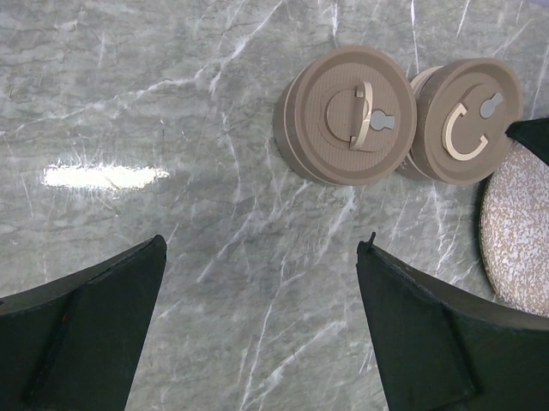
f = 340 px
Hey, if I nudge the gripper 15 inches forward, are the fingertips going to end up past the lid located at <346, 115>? Yes
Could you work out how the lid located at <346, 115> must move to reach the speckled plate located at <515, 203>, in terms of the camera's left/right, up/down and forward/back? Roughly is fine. Right: 10 inches; down: 3 inches; forward: 6 inches
